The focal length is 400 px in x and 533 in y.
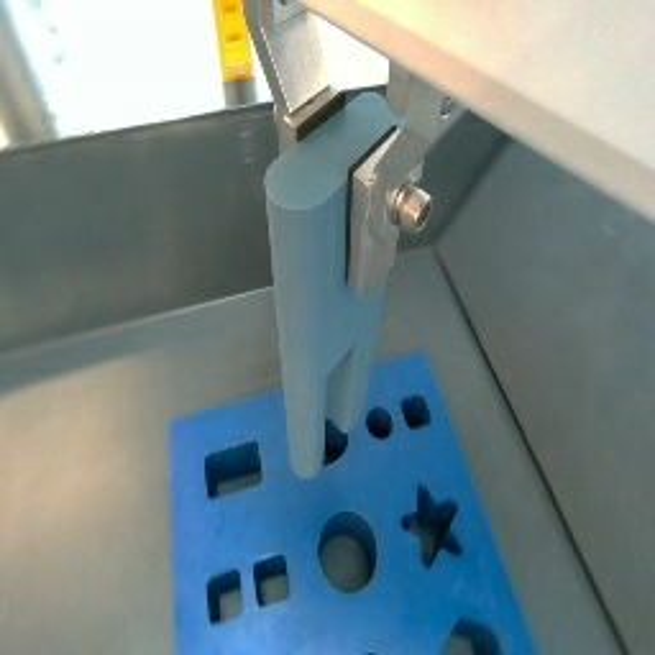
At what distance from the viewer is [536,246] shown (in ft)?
1.325

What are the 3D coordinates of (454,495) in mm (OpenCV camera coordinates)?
(104, 97, 307)

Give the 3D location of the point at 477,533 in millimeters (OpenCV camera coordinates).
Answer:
(117, 115, 295)

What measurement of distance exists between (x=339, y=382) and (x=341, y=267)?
0.073 m

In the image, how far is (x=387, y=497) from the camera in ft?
1.000

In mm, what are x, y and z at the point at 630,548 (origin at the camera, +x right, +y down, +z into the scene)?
(242, 130, 309)

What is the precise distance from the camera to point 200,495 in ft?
0.986

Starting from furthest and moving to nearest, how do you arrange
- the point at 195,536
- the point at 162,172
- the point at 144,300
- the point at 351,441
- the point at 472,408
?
1. the point at 144,300
2. the point at 472,408
3. the point at 162,172
4. the point at 351,441
5. the point at 195,536

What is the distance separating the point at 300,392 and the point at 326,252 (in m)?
0.057

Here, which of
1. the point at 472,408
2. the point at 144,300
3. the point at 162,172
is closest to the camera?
the point at 162,172

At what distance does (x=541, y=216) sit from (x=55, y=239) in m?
0.476

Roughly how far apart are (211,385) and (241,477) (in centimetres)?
8.4

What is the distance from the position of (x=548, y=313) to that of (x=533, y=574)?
0.585 ft

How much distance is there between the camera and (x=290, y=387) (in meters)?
0.170

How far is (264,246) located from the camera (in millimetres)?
437

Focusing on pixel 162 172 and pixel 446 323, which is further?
pixel 446 323

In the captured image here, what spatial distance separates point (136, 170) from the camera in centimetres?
36.5

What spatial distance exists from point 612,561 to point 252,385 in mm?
328

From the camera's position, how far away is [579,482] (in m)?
0.340

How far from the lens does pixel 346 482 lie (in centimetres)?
31.0

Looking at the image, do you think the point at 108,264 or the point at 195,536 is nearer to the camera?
the point at 195,536

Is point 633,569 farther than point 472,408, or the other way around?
point 472,408

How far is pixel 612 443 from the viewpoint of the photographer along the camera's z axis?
0.328 m
